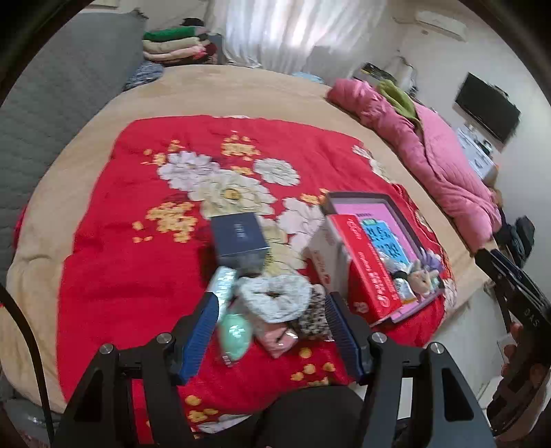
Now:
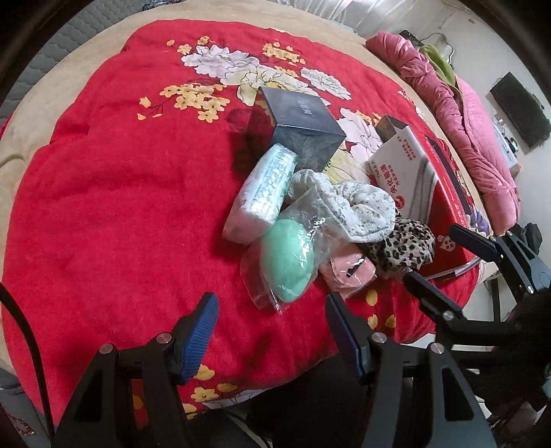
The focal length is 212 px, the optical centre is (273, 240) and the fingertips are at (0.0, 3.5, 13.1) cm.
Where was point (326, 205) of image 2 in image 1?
[249, 306]
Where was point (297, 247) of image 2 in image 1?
[235, 330]
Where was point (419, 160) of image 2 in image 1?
[335, 245]
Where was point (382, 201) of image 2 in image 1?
[297, 291]
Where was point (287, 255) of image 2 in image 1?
[230, 335]
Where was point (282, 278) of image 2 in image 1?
[228, 348]
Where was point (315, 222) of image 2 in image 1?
[247, 314]
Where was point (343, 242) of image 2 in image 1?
[267, 323]
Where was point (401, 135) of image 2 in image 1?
[324, 225]
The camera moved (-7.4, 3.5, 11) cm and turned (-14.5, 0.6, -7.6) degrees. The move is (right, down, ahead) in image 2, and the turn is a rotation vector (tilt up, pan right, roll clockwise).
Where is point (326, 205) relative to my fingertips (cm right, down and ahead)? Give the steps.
Same point in image 1: (249, 306)
Lens distortion: small
Corrected for the turn = (249, 306) rotated by (14.5, -0.6, 7.6) degrees = (243, 247)
Disparity in x = 243 − 326 = -83 px
Pixels from centre = 243 − 273 = -30 px
Depth = (focal length × move right − pixels from centre × move ahead) / disparity = (212 × (-7.4) − (-30) × 11) / (-83) = (-1568.8 − (-330)) / (-83) = -1238.8 / (-83) = 14.9 cm
Right of the camera ≈ 3.9 cm
Down from the camera ≈ -2.5 cm
From the fingertips = (right, down, depth) − fingertips = (3.9, -2.5, 14.9) − (0.0, 3.5, 13.1) = (3.9, -6.0, 1.8) cm
Would closing now pinch that exact spot? no
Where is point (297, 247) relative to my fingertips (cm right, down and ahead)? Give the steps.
Same point in image 1: (235, 330)
Lens distortion: too large to triangulate
Depth ≈ 14.4 cm
Right of the camera = (x − centre x) × depth / focal length = (297 − 273) × 14.4 / 212 = 1.6 cm
Down from the camera = (y − centre y) × depth / focal length = (247 − 240) × 14.4 / 212 = 0.5 cm
From the fingertips = (right, down, depth) − fingertips = (1.6, 0.5, 14.4) − (0.0, 3.5, 13.1) = (1.6, -3.0, 1.3) cm
Would closing now pinch that exact spot? no
